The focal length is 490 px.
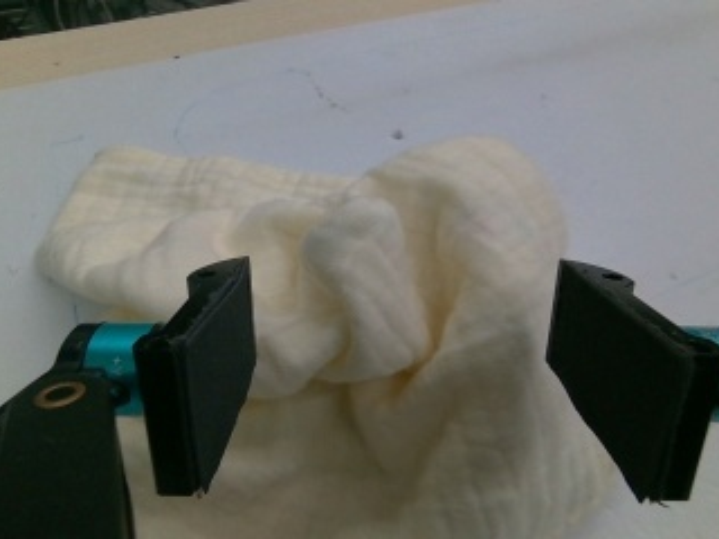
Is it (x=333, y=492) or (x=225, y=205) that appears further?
(x=225, y=205)

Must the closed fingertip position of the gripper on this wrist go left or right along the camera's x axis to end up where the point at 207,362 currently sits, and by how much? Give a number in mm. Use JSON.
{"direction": "left", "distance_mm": 32}

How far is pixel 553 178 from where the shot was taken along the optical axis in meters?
0.216

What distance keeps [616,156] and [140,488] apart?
23.1cm

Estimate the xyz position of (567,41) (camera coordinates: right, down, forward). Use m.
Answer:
(0.121, -0.133, 0.284)

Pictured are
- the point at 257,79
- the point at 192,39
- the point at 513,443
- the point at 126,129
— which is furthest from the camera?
the point at 192,39

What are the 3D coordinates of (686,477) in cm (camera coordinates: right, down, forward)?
(4.7, 3.0, 7.0)

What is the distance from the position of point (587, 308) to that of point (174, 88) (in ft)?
0.711

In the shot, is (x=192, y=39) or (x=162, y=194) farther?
(x=192, y=39)

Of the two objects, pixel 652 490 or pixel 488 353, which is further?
pixel 488 353

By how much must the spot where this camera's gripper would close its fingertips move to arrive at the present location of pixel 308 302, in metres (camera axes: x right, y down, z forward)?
(-0.020, 0.000, 0.001)

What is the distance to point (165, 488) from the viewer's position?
0.067 metres

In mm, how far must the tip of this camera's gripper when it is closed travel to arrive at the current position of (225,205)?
100

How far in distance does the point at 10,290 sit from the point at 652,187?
259 millimetres

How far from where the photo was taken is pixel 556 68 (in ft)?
0.874

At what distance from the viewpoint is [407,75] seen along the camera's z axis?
0.831 feet

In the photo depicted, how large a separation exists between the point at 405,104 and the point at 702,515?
19.6cm

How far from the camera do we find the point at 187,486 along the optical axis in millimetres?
67

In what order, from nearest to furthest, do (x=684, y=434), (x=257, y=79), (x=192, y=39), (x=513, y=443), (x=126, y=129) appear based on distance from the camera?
(x=684, y=434) < (x=513, y=443) < (x=126, y=129) < (x=257, y=79) < (x=192, y=39)

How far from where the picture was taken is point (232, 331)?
8.6 centimetres

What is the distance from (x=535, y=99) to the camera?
0.813ft

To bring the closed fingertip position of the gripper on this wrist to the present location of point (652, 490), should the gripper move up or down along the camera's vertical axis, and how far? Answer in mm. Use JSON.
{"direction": "down", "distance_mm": 25}

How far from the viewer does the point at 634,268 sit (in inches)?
7.46

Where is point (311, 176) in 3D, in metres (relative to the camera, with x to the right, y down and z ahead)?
(-0.020, -0.038, 0.201)

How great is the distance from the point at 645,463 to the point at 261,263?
106 mm

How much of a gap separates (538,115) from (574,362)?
182 mm

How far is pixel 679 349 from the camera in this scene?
0.229ft
